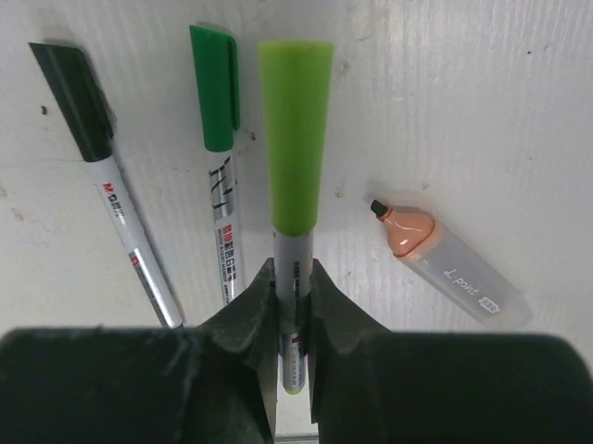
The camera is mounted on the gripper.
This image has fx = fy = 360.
closer to camera (the highlighter at (x=445, y=268) vs the green pen at (x=218, y=140)) ... green pen
less depth (the spot at pixel (x=152, y=148) vs the capped lime pen at (x=295, y=148)) ... capped lime pen at (x=295, y=148)
the black pen at (x=101, y=186) z-depth (cm) ... 14.2
the capped lime pen at (x=295, y=148) to the green pen at (x=218, y=140) dist (cm) ... 7.5
